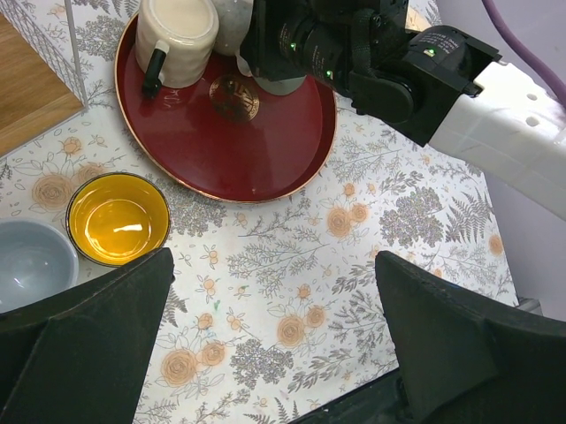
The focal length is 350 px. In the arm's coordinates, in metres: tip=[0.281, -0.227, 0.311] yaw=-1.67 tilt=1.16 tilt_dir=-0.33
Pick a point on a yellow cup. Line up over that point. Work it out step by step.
Yellow cup: pixel (118, 216)
Going straight down, the gripper lands at: (162, 280)
Offset right in the image ≈ -0.053 m
Offset up in the image ≈ 0.068 m
Image right, in the arm's axes = (cos(yaw), sin(yaw)) = (cos(-1.67), sin(-1.67)) = (-0.099, -0.995)
Image up, in the arm's axes = (-sin(yaw), cos(yaw)) = (0.995, -0.099)
Move = offset right * image right + offset up * image up = -0.053 * (-0.099, -0.995) + 0.068 * (0.995, -0.099) = (0.073, 0.046) m
Goal = tip + move = (0.281, -0.227) + (0.073, 0.046) = (0.354, -0.181) m
Length of the move = sqrt(0.073^2 + 0.046^2) = 0.086 m
Lined up before the move (within 0.02 m)? 0.086 >= 0.02, so no
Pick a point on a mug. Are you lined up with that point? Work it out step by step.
Mug: pixel (178, 30)
Going straight down, the gripper lands at: (162, 280)
Offset right in the image ≈ -0.018 m (as if seen from straight overhead; perspective puts the point's pixel right of the landing spot)
Offset up in the image ≈ 0.255 m
Image right, in the arm's axes = (cos(yaw), sin(yaw)) = (cos(-1.67), sin(-1.67)) = (-0.099, -0.995)
Image up, in the arm's axes = (-sin(yaw), cos(yaw)) = (0.995, -0.099)
Move = offset right * image right + offset up * image up = -0.018 * (-0.099, -0.995) + 0.255 * (0.995, -0.099) = (0.256, -0.007) m
Goal = tip + move = (0.281, -0.227) + (0.256, -0.007) = (0.537, -0.234) m
Length of the move = sqrt(0.256^2 + (-0.007)^2) = 0.256 m
Lined up (within 0.02 m)? 0.256 >= 0.02, so no
